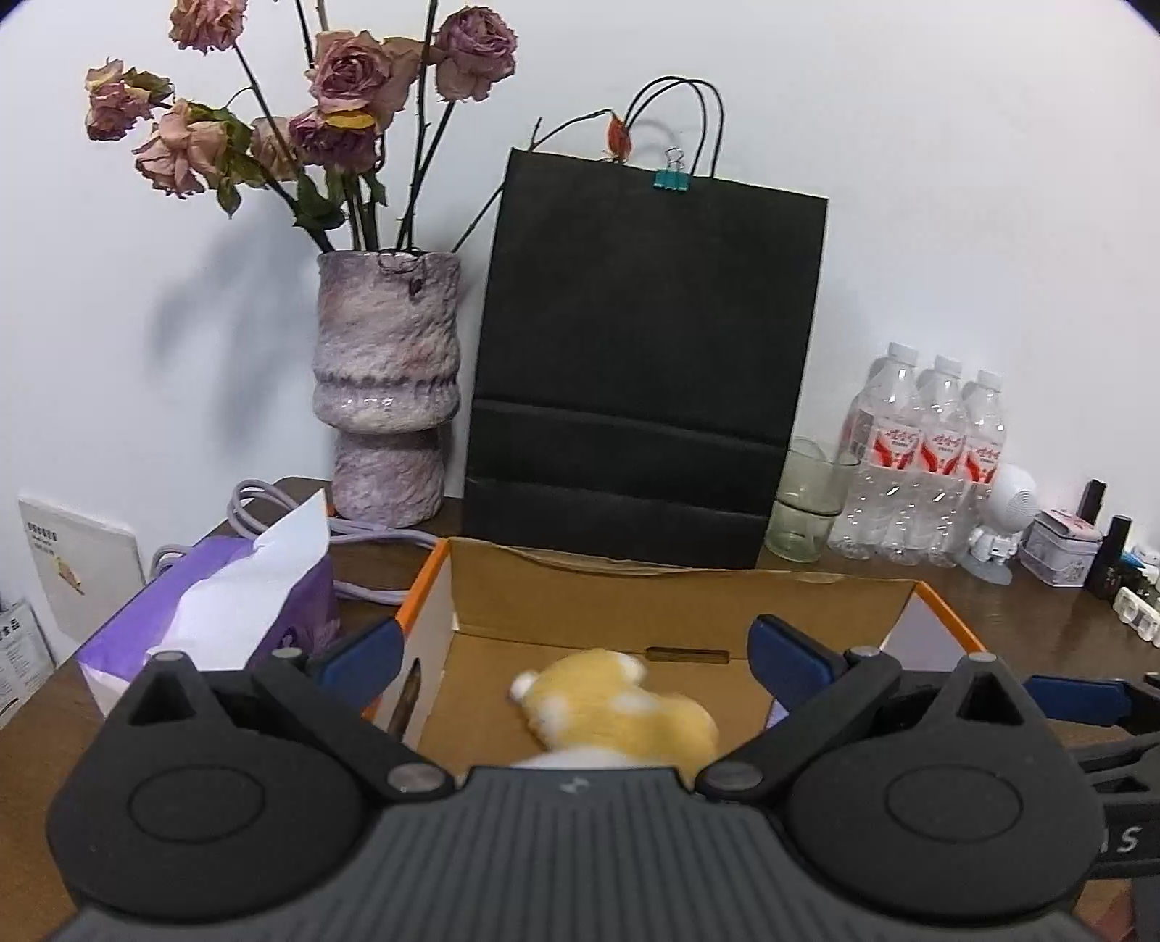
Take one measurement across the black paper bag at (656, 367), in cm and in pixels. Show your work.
Actual size ≈ 25.0 cm
Edge pixels: (480, 341), (799, 389)
Apparent size = √((799 − 480)² + (389 − 341)²) = 323 px
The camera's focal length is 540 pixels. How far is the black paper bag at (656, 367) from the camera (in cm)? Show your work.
Distance from the camera = focal length × actual size ÷ apparent size = 540 × 25.0 ÷ 323 = 41.8 cm
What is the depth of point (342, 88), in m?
0.245
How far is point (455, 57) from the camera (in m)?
0.264
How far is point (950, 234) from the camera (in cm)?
43.5
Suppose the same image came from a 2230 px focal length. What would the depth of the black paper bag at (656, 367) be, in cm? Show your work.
Distance from the camera = focal length × actual size ÷ apparent size = 2230 × 25.0 ÷ 323 = 172.6 cm
